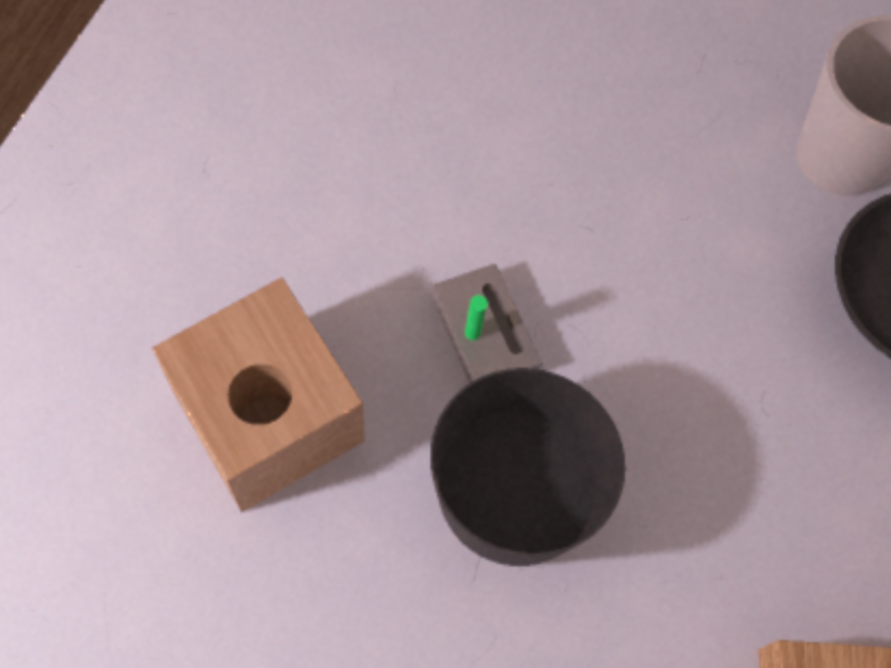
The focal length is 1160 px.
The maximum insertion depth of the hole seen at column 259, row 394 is 0.05 m.
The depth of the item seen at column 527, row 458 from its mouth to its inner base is 0.04 m.
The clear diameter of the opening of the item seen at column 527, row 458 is 0.09 m.
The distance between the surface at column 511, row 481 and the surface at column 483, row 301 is 0.09 m.
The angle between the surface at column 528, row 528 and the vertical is 90 deg.
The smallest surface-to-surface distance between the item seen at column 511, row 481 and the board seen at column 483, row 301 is 0.01 m.
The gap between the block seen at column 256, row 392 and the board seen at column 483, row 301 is 0.06 m.
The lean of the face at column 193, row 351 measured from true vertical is 90 deg.
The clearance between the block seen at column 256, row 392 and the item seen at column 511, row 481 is 0.03 m.
